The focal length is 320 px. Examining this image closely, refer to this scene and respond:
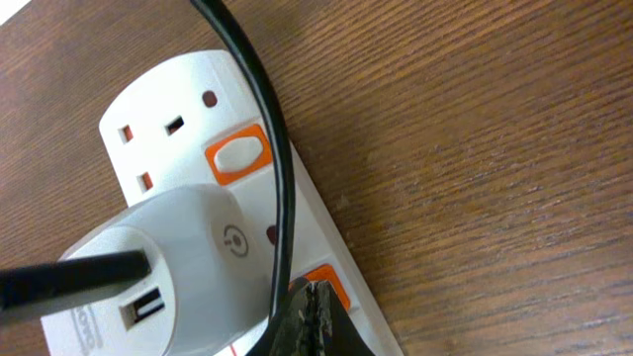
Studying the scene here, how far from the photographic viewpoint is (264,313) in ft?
0.305

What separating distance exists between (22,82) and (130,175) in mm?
138

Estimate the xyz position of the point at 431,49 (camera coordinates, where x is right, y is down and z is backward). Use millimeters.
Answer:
(43, -47, -117)

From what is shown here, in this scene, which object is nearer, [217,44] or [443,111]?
[443,111]

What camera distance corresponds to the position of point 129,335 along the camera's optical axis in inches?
2.95

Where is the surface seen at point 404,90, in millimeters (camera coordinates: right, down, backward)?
(34, -32, -120)

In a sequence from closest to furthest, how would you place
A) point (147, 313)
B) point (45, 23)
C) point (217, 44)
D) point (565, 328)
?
point (147, 313) → point (565, 328) → point (217, 44) → point (45, 23)

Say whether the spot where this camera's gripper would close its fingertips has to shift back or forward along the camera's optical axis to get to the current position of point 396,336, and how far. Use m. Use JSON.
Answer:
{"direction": "forward", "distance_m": 0.020}

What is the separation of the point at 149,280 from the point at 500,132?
11.5 cm

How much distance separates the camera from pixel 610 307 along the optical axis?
3.77 inches

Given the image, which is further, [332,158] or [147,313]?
[332,158]

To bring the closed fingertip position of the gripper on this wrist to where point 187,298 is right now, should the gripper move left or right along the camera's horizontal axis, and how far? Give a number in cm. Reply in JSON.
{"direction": "left", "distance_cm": 2.9}

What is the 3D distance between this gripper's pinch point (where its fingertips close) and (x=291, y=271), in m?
0.013

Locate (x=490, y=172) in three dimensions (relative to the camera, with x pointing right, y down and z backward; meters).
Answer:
(0.060, -0.002, -0.109)

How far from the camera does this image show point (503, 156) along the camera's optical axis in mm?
108

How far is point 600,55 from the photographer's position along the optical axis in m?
0.100

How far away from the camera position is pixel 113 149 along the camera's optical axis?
5.02 inches

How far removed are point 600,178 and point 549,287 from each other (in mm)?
37

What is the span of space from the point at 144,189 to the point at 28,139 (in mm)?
125

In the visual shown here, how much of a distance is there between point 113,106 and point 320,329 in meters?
0.120

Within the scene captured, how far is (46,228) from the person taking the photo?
179 mm

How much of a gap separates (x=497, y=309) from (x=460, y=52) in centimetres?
8.9

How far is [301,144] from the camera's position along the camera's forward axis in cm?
13.0

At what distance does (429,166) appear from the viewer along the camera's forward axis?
115mm

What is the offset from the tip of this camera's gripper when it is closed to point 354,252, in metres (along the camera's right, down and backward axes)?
(0.016, -0.006, -0.026)

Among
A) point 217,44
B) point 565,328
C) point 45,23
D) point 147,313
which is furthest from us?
point 45,23

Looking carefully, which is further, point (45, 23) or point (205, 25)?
point (45, 23)
